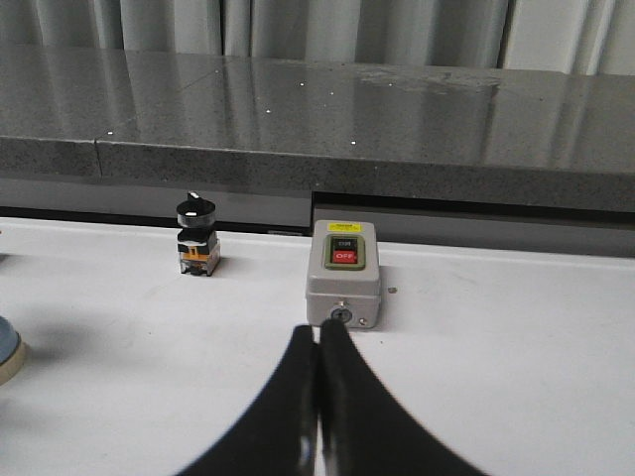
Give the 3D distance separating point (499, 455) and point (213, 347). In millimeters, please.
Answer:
209 mm.
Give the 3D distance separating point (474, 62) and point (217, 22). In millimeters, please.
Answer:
551 mm.
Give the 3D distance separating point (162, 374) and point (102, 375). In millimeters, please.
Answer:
41 mm.
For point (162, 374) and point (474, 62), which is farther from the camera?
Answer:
Point (474, 62).
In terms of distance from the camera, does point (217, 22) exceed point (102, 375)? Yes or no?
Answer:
Yes.
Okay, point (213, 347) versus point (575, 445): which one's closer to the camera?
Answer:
Point (575, 445).
